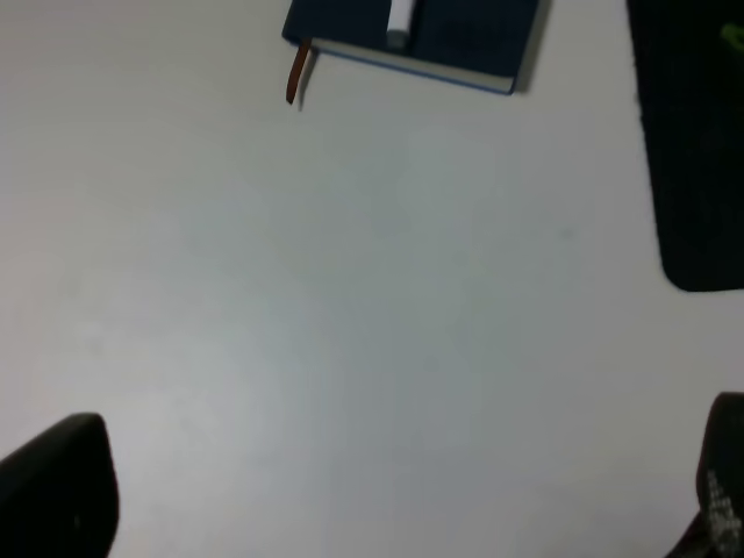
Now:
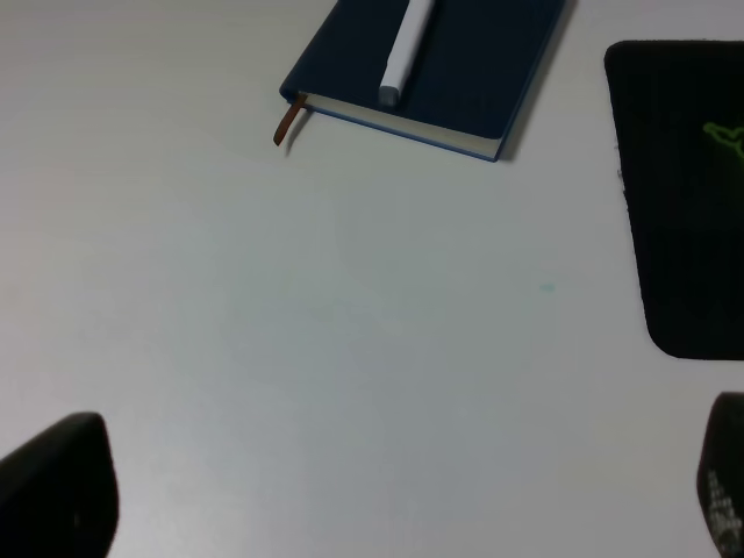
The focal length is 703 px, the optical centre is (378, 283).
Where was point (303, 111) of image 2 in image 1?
[310, 53]
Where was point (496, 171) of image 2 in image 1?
[512, 106]
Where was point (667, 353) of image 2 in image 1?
[681, 289]
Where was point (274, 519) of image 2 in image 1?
[349, 473]
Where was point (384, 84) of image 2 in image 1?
[391, 25]
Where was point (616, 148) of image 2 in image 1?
[633, 64]
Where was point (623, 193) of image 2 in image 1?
[640, 119]
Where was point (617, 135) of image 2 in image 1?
[634, 49]
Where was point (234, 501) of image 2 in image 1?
[313, 462]
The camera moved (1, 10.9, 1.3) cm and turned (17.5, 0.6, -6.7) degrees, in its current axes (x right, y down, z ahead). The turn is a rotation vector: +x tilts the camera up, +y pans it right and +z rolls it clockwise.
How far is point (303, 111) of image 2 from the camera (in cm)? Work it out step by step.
Match in image 1: (310, 53)
Lens distortion: small
Corrected for the turn = (310, 53) rotated by (-17.5, -0.6, 6.7) degrees = (320, 269)
Disparity in y = 269 − 111 = 158 px
Pixels from centre = 269 − 283 = -14 px
Depth = (focal length × move down − pixels from centre × move ahead) ÷ disparity = (703 × 10.9 − (-14) × 1.3) ÷ 158 = (7662.7 − (-18.2)) ÷ 158 = 7680.9 ÷ 158 = 48.6 cm
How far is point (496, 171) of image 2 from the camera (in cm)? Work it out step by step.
Match in image 1: (512, 106)
Lens distortion: small
Corrected for the turn = (512, 106) rotated by (-17.5, -0.6, 6.7) degrees = (508, 340)
Disparity in y = 340 − 171 = 169 px
Pixels from centre = 340 − 283 = 57 px
Depth = (focal length × move down − pixels from centre × move ahead) ÷ disparity = (703 × 10.9 − 57 × 1.3) ÷ 169 = (7662.7 − 74.1) ÷ 169 = 7588.6 ÷ 169 = 44.9 cm
